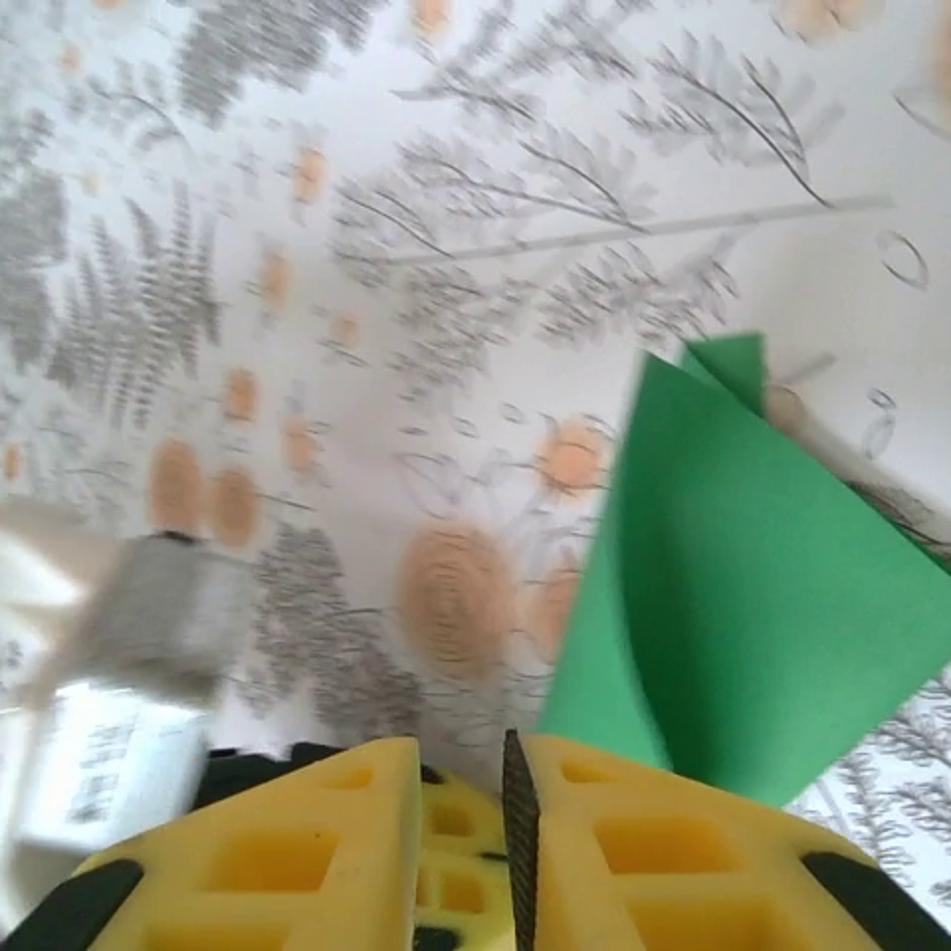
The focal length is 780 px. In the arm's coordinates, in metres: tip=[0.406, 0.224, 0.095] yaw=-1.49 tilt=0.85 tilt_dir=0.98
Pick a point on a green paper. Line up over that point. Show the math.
Green paper: pixel (757, 619)
Spot straight below the gripper: (731, 662)
Offset right in the picture: about 0.006 m
Offset up in the picture: about 0.010 m
Picture right, in the arm's axes = (cos(yaw), sin(yaw)) = (cos(-1.49), sin(-1.49)) = (0.081, -0.997)
Picture up, in the arm's axes = (-sin(yaw), cos(yaw)) = (0.997, 0.081)
Move = offset right * picture right + offset up * picture up = 0.006 * (0.081, -0.997) + 0.010 * (0.997, 0.081) = (0.010, -0.005) m
Goal = tip + move = (0.406, 0.224) + (0.010, -0.005) = (0.416, 0.219) m
Length of the move = sqrt(0.010^2 + (-0.005)^2) = 0.011 m
Lined up already (within 0.02 m)? 0.011 < 0.02, so yes
